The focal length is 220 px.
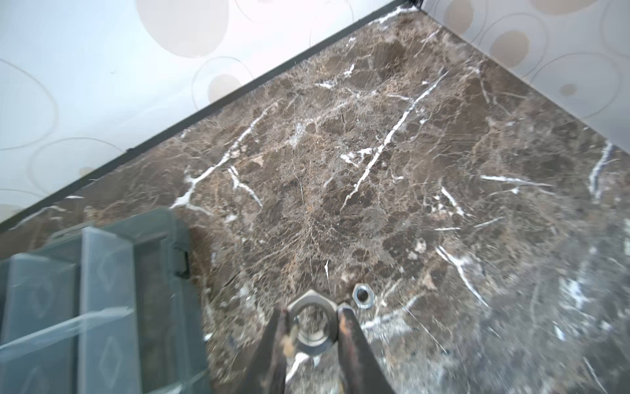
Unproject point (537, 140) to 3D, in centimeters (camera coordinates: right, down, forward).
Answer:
(30.9, -7.0, 30.1)

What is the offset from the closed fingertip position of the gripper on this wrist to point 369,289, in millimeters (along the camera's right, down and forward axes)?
(59, 41, 134)

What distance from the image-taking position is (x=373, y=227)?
0.262 meters

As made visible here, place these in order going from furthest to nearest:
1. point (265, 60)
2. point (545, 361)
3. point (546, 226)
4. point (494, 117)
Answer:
1. point (265, 60)
2. point (494, 117)
3. point (546, 226)
4. point (545, 361)

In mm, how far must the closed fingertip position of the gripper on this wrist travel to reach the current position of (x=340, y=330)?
15

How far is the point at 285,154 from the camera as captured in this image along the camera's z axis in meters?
0.300

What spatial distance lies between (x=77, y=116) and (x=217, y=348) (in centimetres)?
30.8

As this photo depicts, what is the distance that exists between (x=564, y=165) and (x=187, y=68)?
0.521 m

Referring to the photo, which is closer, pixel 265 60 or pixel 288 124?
pixel 288 124

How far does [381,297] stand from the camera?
0.235 metres

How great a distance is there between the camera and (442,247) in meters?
0.252

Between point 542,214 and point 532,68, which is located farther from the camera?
point 532,68

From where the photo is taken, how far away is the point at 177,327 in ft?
0.605

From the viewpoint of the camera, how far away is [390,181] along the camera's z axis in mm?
284

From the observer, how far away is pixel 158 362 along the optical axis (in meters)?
0.214

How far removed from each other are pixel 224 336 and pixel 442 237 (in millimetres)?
258

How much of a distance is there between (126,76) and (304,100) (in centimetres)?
22.7

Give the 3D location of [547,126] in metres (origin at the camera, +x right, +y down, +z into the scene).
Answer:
(0.330, -0.091, 0.309)

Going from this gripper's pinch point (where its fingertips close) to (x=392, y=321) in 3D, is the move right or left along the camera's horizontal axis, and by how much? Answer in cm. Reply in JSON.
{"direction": "right", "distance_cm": 8.2}

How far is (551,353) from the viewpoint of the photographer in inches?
8.43

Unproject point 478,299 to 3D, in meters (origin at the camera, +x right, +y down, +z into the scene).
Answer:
(0.175, 0.103, 0.232)

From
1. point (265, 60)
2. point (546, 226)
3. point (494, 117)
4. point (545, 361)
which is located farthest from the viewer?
point (265, 60)

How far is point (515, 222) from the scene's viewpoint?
261 mm

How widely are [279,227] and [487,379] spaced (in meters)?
0.247

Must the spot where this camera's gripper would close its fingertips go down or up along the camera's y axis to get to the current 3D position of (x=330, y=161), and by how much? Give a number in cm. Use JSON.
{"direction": "up", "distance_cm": 9.3}

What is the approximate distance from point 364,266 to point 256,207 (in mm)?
143
